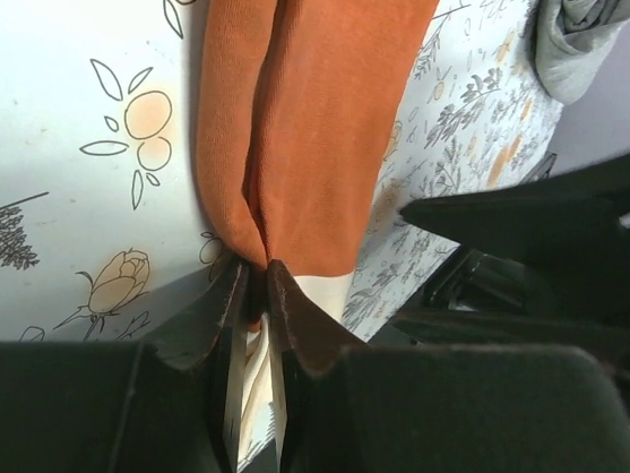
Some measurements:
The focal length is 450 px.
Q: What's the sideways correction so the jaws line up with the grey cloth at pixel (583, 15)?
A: Right: 20.5 centimeters.
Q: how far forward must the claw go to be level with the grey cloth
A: Roughly 19.4 centimeters.
